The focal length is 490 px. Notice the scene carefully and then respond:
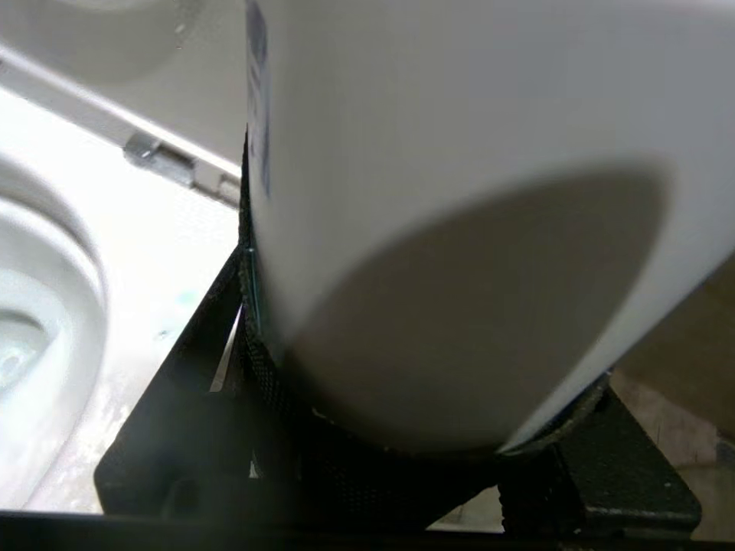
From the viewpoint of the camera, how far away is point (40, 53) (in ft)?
1.040

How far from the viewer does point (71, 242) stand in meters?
0.388

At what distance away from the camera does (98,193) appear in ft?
1.138

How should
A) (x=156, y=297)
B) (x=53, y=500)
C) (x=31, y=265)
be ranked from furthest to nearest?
1. (x=31, y=265)
2. (x=156, y=297)
3. (x=53, y=500)

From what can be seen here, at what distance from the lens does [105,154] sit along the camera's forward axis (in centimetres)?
36.0

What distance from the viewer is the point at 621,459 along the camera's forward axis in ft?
0.267

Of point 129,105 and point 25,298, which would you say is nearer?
point 129,105

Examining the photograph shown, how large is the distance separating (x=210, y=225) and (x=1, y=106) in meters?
0.182

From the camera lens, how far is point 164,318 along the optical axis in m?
0.328

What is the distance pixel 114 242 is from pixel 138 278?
0.108 ft

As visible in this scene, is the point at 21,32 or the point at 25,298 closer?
the point at 21,32

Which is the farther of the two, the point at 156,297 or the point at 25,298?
the point at 25,298

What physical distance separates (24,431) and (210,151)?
0.946 ft

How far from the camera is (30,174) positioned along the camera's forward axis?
34.2 centimetres

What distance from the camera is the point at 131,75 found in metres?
0.310

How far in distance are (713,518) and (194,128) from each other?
105.0 cm

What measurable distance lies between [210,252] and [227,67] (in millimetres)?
132

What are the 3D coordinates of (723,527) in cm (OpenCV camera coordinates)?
(60.7, 43.3, 89.2)

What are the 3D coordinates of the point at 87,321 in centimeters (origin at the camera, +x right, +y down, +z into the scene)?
(-24.1, 3.9, 40.3)

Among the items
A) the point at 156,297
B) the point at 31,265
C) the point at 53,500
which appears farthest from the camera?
the point at 31,265

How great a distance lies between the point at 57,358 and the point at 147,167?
8.06 inches

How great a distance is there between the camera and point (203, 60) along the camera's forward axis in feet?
0.949

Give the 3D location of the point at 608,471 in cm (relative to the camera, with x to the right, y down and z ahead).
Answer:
(3.7, 3.0, 7.9)
